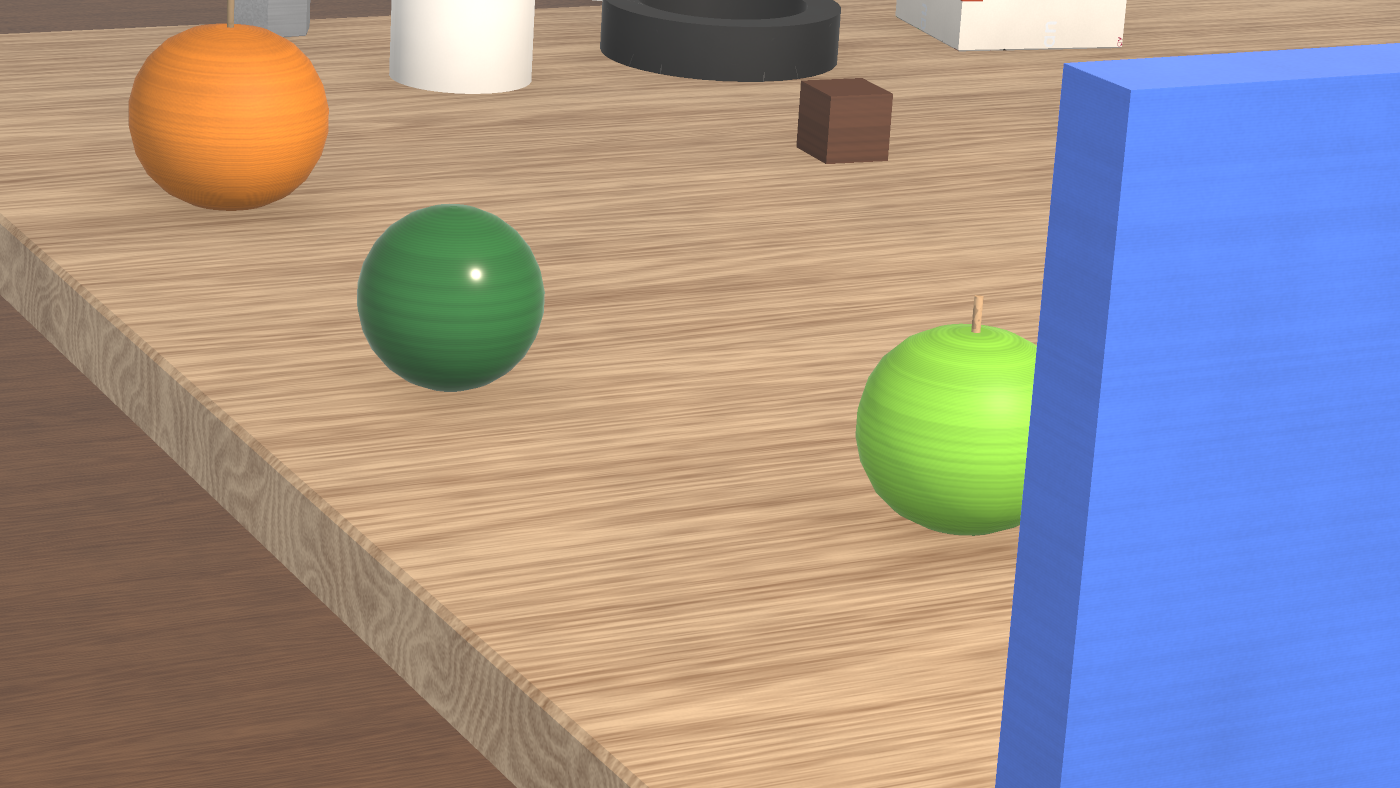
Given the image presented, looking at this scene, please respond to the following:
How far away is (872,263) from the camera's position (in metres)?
1.198

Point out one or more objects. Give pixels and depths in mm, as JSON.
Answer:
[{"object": "block", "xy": [844, 120], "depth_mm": 1326}, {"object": "ball", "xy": [450, 297], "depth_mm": 1000}]

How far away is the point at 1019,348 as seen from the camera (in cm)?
92.5

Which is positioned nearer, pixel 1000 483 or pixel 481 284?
pixel 1000 483

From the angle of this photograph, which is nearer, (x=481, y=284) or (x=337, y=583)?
(x=337, y=583)

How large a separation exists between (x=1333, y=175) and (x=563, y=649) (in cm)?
31.6

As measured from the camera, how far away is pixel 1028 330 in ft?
3.712

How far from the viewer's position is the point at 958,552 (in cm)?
92.8

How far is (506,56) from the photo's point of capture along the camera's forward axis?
4.620 ft

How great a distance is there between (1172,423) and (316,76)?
0.669 m

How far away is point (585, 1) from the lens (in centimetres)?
474.7

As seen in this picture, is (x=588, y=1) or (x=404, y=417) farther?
(x=588, y=1)

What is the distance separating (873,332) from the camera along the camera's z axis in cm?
111.9

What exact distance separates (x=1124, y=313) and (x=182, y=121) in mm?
660

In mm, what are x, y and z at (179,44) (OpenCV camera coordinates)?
(-182, -122, 1190)

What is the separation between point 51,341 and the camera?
1146 mm

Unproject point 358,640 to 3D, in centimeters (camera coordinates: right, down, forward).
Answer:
(-25.2, 18.2, 250.6)

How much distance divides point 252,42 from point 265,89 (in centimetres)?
2.0
